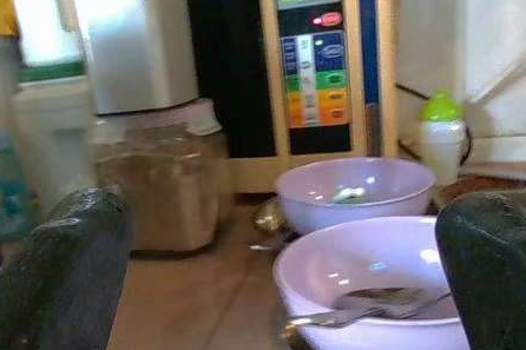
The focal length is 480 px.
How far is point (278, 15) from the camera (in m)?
0.505
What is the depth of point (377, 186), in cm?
47.8
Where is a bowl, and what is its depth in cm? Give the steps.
Location: (396, 186)
Endpoints: (280, 203), (433, 177)
Apparent span = sqrt((433 - 280)^2 + (203 - 177)^2) = 155 px
Actual span: about 14.2 cm
Depth = focal length * actual span / apparent span = 480 * 14.2 / 155 = 44.0 cm
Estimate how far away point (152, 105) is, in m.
0.426
